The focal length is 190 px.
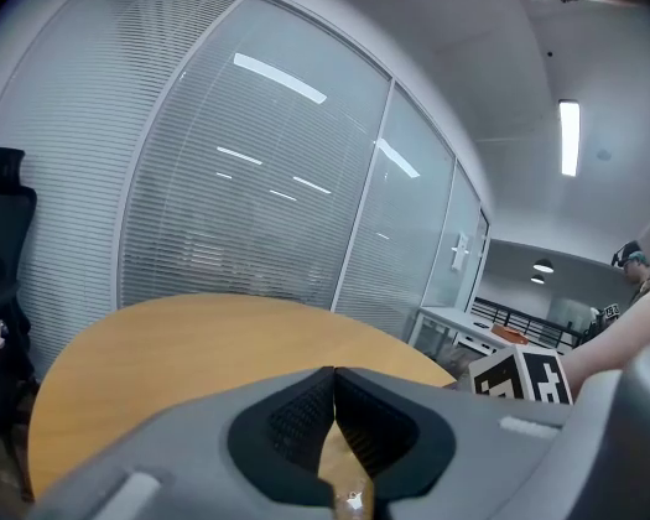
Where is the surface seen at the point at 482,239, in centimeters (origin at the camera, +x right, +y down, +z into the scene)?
(263.8, -39.8, 257.7)

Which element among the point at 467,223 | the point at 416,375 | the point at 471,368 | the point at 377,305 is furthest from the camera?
the point at 467,223

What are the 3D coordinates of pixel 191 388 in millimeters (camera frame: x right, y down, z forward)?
(-226, 208, 232)

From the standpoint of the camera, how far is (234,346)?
399 mm

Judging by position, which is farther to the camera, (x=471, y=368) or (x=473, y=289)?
(x=473, y=289)

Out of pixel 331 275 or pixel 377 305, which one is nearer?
pixel 331 275

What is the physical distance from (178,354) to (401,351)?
66.9 cm

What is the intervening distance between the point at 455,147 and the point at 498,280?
9.252ft

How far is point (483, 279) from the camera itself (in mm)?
3076

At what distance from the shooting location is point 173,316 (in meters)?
0.429

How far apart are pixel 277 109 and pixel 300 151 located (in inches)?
9.16

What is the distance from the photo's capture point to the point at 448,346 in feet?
8.586

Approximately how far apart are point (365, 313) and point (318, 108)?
1305 mm

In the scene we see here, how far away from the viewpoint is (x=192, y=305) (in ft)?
1.767

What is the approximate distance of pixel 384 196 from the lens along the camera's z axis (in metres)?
1.168

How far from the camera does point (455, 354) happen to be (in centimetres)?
231.4

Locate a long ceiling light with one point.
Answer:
(570, 138)

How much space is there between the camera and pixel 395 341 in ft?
2.248
